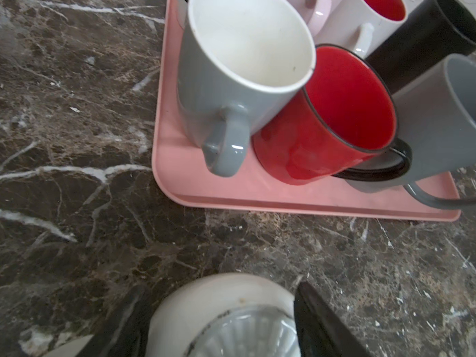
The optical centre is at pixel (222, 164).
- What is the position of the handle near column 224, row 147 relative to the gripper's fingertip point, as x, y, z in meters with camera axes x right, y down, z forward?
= [0.002, -0.059, 0.021]
